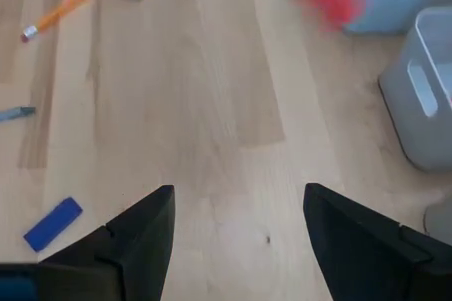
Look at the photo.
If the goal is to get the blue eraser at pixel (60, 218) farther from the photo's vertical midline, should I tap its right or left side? Right.
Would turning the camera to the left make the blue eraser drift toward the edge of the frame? No.
